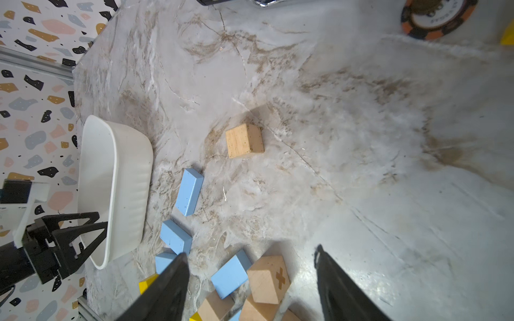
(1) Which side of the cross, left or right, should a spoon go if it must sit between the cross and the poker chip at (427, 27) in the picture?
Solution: right
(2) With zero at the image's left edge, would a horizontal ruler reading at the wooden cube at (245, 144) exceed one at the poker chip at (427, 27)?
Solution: no
